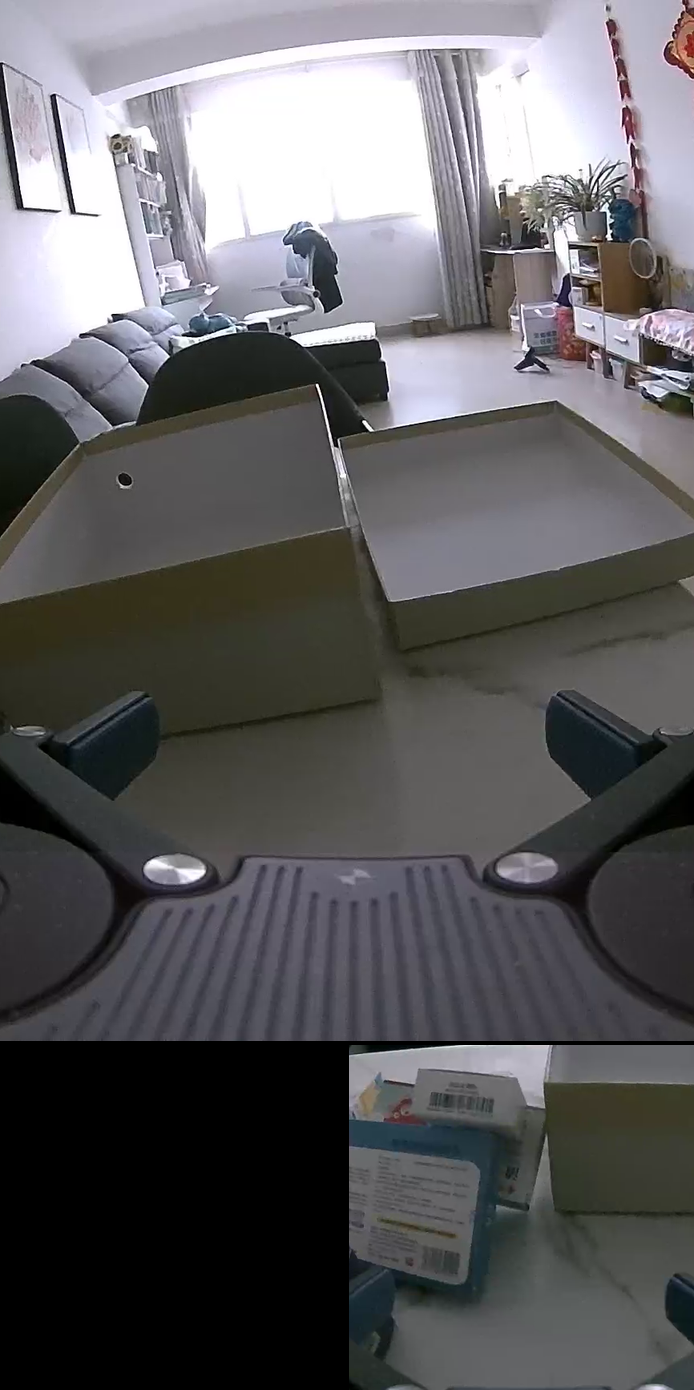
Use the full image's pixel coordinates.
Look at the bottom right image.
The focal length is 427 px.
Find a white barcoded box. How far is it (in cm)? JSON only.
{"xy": [464, 1095], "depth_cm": 23.1}
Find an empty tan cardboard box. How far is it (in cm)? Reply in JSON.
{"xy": [693, 1158], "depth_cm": 28.0}
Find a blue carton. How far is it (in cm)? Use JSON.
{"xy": [396, 1203], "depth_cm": 28.0}
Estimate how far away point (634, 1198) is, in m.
0.313
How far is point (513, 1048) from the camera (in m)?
0.572
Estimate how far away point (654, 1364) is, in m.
0.227
